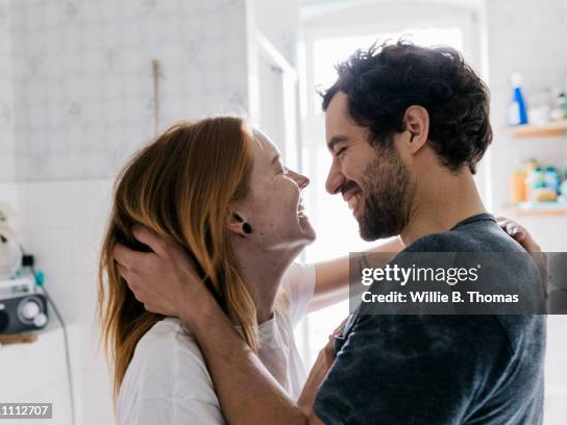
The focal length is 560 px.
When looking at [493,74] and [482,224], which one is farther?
[493,74]

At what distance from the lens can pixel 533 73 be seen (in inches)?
113

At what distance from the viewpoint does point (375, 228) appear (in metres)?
1.03

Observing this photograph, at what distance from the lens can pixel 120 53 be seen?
6.57 ft

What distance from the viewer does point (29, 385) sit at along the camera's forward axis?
182 cm

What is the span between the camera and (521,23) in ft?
9.49

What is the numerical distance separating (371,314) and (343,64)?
1.68ft

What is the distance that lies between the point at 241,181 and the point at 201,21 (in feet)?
3.57

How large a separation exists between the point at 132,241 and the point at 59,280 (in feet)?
3.79

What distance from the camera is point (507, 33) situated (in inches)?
115

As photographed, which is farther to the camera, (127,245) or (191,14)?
(191,14)

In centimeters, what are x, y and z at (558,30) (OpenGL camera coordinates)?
(141, 93, -286)

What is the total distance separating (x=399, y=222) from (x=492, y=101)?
7.17 ft

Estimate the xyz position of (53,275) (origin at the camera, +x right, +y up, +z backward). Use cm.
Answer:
(-84, -23, -206)

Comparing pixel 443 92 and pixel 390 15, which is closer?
pixel 443 92

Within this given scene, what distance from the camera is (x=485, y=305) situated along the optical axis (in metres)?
0.76

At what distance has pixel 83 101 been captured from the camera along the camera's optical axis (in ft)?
6.69

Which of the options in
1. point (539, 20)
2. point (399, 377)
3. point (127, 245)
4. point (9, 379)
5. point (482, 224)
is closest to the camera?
point (399, 377)

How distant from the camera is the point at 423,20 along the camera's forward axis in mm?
3250

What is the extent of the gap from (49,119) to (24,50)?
0.27m

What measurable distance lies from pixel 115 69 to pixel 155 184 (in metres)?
1.17

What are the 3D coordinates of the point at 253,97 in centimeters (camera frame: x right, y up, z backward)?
(-10, 39, -193)

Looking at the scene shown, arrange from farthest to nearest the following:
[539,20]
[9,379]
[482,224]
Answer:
[539,20]
[9,379]
[482,224]
